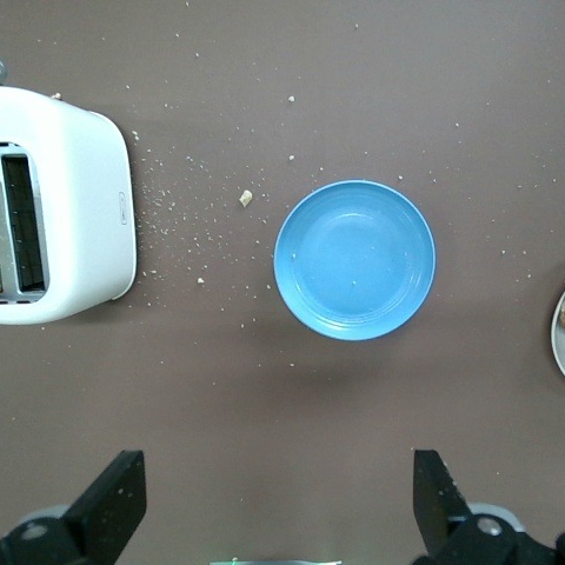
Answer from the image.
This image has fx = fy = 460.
Question: Is the toaster near (51,158) closer to the image's right edge than to its left edge?
Answer: No

Question: Where, left or right, would the toaster near (51,158) be in a left-right mirrored copy of the picture?
Answer: Right

